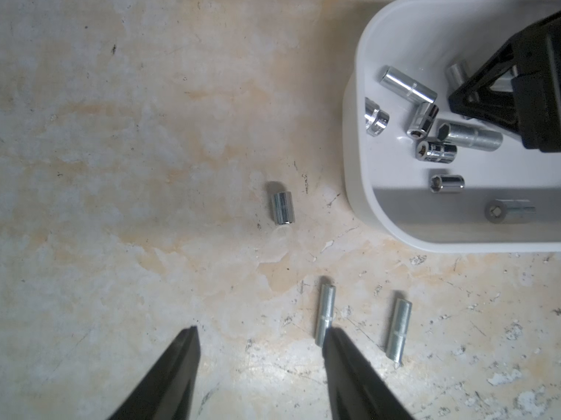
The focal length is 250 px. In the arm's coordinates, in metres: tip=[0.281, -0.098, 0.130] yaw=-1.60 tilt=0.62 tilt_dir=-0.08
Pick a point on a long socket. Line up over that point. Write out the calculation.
Long socket: pixel (324, 315)
Spot straight below the gripper: (263, 284)
Error right in the picture ≈ 0.051 m
Error up in the picture ≈ -0.023 m
Picture right, in the arm's axes = (cos(yaw), sin(yaw)) = (cos(-1.60), sin(-1.60)) = (-0.029, -1.000)
Picture up, in the arm's axes = (-sin(yaw), cos(yaw)) = (1.000, -0.029)
Move = error right × picture right + error up × picture up = 0.051 × (-0.029, -1.000) + (-0.023) × (1.000, -0.029) = (-0.024, -0.050) m
New position = tip + move = (0.281, -0.098) + (-0.024, -0.050) = (0.257, -0.148) m
Length of the move = √((-0.024)² + (-0.050)²) = 0.055 m
Lined up before moving (within 0.02 m)? 0.055 ≥ 0.02, so no
